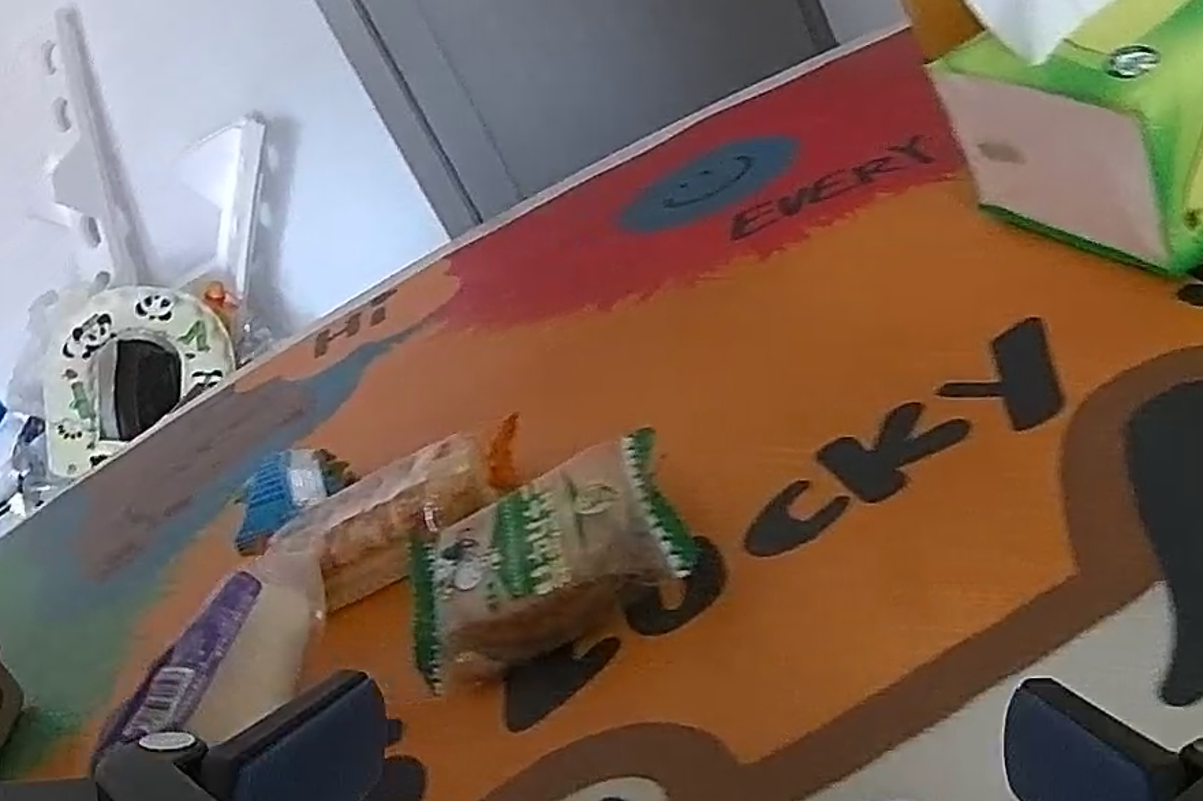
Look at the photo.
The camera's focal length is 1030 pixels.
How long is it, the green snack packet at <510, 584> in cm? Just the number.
7.7
